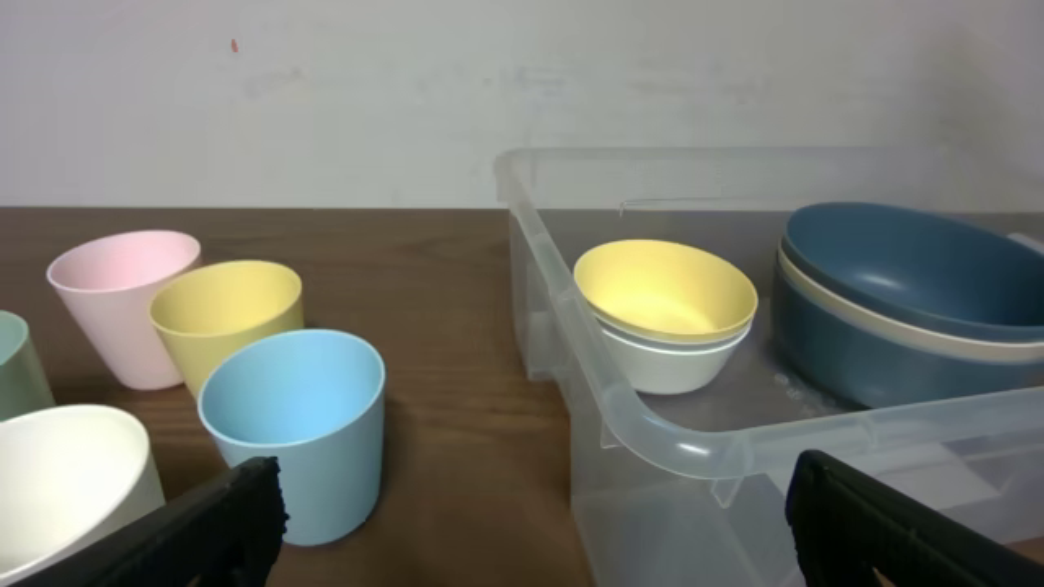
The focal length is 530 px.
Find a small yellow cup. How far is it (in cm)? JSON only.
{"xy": [230, 304], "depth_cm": 32.1}
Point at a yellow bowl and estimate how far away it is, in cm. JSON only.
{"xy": [664, 291], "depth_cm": 40.9}
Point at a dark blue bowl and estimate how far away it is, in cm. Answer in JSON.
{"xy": [933, 271], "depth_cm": 40.0}
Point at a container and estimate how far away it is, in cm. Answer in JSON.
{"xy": [682, 457], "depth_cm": 14.9}
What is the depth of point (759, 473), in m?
0.16
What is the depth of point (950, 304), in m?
0.39
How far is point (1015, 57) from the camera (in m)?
0.56
